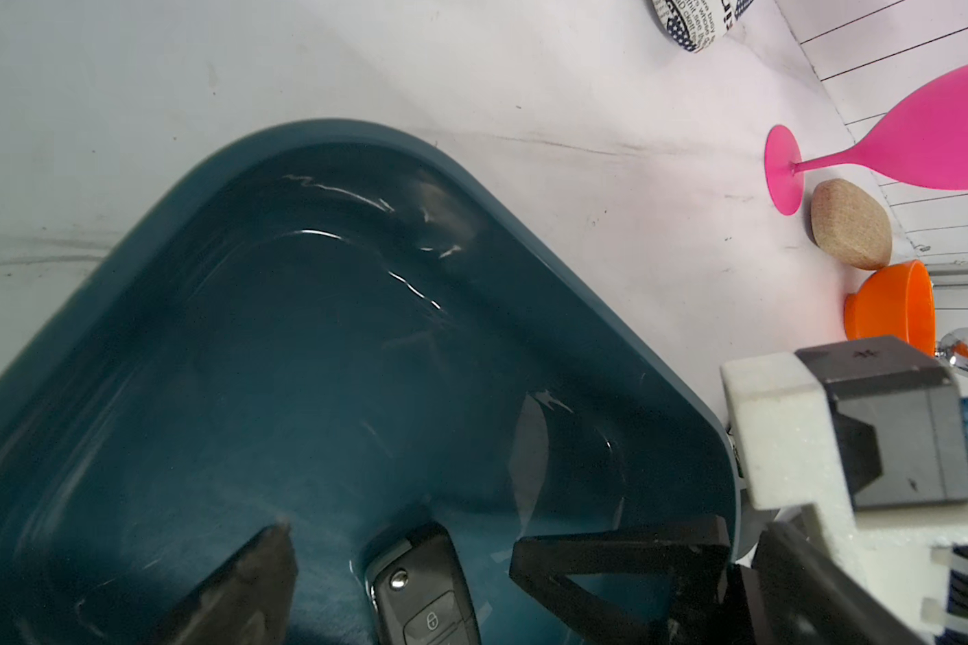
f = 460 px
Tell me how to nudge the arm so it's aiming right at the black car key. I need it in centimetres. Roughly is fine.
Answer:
left by 3 and down by 8
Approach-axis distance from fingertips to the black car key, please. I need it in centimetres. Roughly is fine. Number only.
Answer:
4
